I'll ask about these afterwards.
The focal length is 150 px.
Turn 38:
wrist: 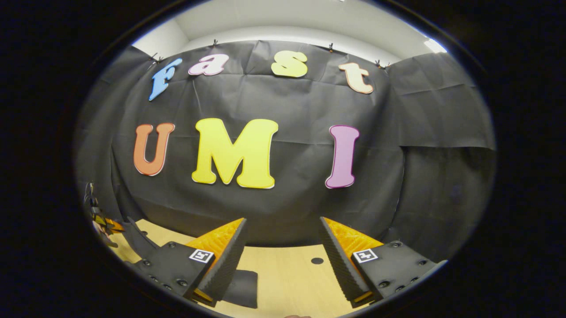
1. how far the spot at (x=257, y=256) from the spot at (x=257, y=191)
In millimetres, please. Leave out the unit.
372
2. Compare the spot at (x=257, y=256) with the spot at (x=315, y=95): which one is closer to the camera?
spot at (x=257, y=256)
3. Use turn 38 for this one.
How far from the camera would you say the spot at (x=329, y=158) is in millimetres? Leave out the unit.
671
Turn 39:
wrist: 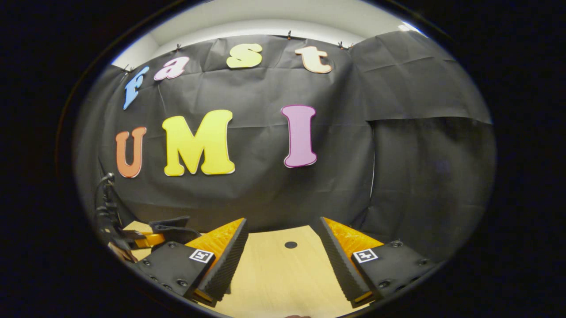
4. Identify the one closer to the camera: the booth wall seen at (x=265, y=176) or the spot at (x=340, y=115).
booth wall seen at (x=265, y=176)
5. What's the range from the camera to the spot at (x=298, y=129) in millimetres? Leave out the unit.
716
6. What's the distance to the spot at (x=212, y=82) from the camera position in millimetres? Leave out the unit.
605
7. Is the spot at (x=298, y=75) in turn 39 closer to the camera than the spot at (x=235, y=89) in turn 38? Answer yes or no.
No.
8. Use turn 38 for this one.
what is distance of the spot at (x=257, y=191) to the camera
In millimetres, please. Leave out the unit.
609
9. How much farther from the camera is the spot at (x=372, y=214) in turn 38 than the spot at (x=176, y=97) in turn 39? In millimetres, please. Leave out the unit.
167
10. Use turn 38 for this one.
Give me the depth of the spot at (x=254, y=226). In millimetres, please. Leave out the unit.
602
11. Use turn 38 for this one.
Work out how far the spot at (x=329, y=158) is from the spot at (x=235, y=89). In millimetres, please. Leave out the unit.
640
